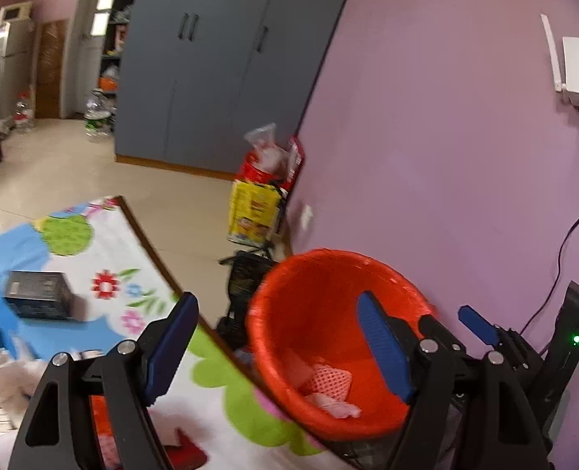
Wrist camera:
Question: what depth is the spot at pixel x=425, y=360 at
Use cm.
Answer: Its depth is about 6.6 centimetres.

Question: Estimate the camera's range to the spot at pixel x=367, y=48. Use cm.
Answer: Roughly 73.0 centimetres.

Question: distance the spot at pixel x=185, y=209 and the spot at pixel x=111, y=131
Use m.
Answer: 1.263 metres or so.

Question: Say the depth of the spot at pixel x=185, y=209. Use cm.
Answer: Somewhere near 132.3 centimetres.

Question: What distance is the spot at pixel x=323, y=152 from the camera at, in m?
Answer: The depth is 1.051 metres.

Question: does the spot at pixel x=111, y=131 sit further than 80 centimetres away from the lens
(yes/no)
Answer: yes

